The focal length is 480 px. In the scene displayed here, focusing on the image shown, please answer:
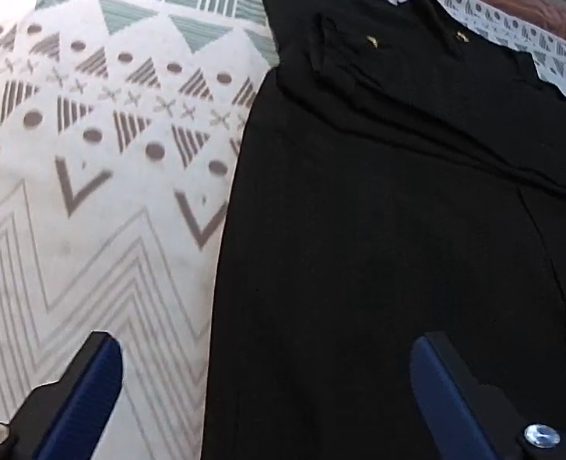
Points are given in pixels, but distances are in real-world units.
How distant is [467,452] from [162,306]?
0.205 metres

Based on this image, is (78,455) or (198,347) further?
(198,347)

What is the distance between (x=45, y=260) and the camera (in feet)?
0.807

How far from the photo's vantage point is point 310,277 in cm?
28.8

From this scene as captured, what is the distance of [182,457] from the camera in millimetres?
210

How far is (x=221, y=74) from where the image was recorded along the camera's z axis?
1.389ft

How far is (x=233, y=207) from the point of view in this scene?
307 millimetres

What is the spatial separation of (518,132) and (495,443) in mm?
520

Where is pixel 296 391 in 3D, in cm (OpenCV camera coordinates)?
(0.7, 8.4, 23.8)

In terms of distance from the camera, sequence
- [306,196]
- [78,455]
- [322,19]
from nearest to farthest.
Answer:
[78,455] < [306,196] < [322,19]

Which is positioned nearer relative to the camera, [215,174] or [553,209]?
[215,174]

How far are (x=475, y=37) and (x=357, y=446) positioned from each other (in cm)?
69.4

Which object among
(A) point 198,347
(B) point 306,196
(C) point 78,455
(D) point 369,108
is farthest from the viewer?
(D) point 369,108

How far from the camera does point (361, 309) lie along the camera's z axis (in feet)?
0.935

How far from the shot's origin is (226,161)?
34.9 centimetres

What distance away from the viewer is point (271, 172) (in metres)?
0.333

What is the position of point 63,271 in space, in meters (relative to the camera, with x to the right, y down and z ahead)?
(-0.123, 0.024, 0.246)

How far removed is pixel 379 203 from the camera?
1.166ft

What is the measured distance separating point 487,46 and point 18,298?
740 mm

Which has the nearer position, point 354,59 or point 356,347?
point 356,347

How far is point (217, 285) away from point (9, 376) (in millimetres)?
126

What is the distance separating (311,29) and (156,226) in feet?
1.029

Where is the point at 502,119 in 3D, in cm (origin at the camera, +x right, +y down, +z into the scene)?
(26.3, -12.8, 51.5)
